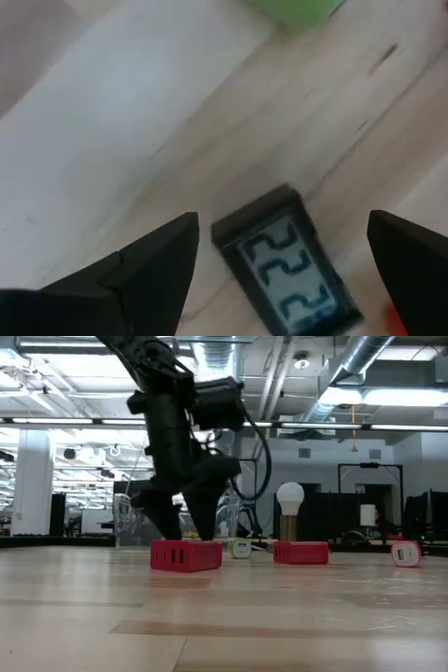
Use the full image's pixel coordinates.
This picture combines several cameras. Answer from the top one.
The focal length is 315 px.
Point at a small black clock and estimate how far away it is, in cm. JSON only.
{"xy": [286, 274], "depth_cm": 11.9}
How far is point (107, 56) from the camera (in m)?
0.109
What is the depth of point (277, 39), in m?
0.118
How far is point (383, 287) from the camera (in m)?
0.143
